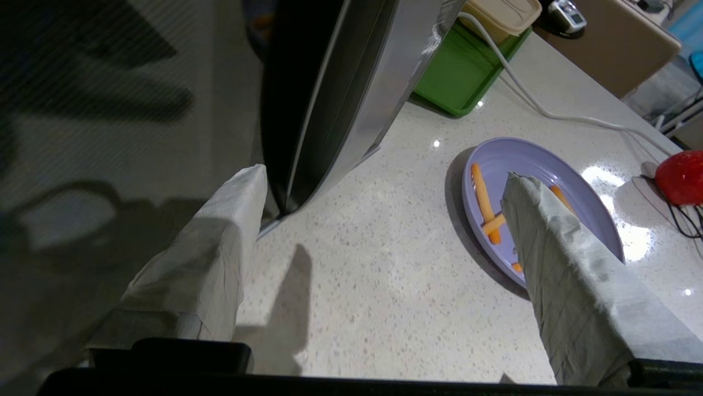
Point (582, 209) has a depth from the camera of 40 cm.
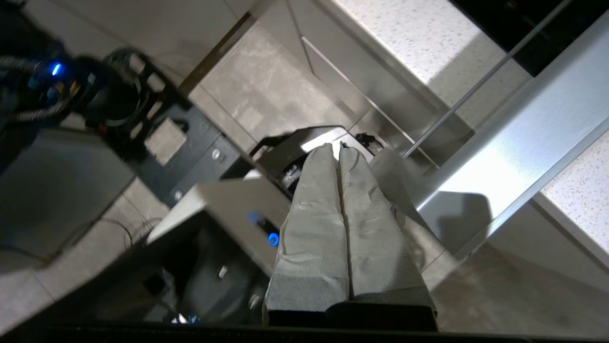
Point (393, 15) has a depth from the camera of 39 cm.
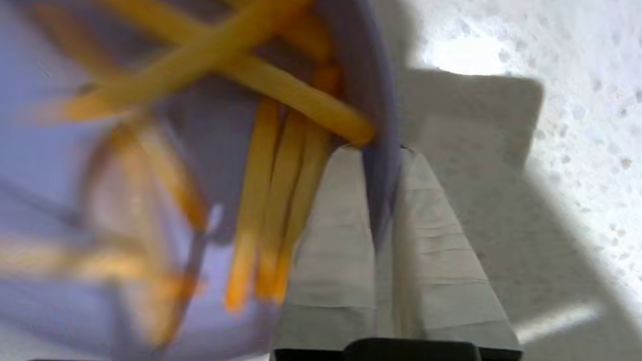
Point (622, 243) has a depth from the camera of 13 cm.
